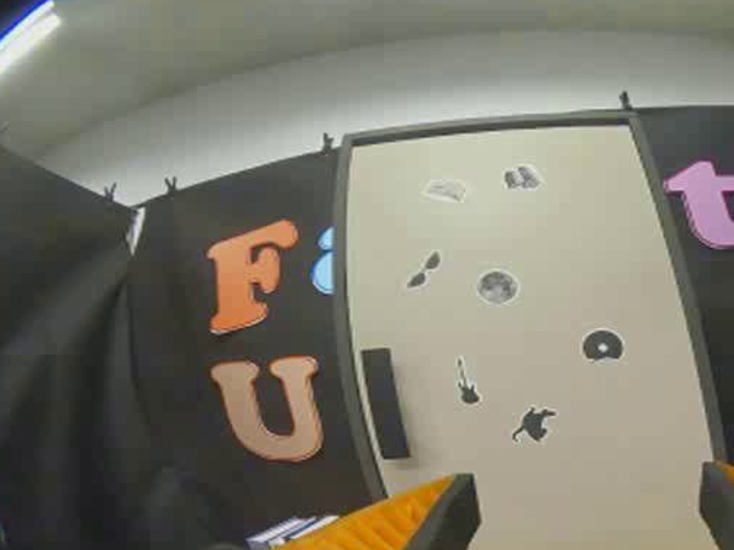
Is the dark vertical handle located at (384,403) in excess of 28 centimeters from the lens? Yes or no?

yes

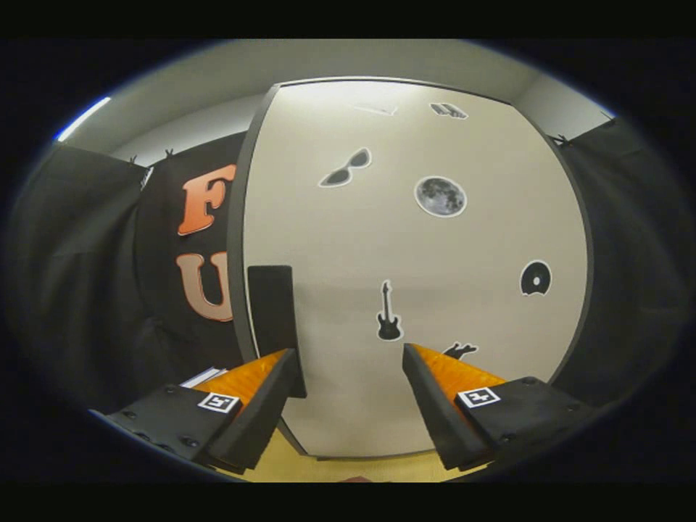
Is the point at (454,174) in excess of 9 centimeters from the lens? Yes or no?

yes

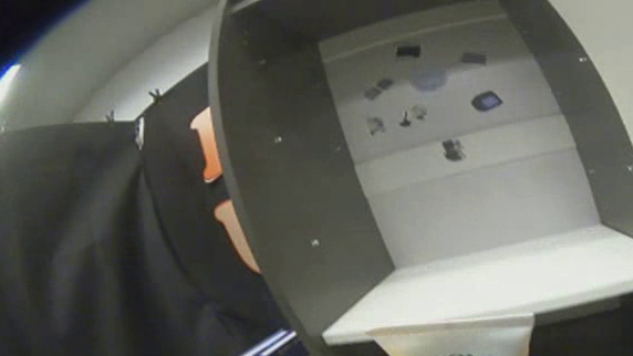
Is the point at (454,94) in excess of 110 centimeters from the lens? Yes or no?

no

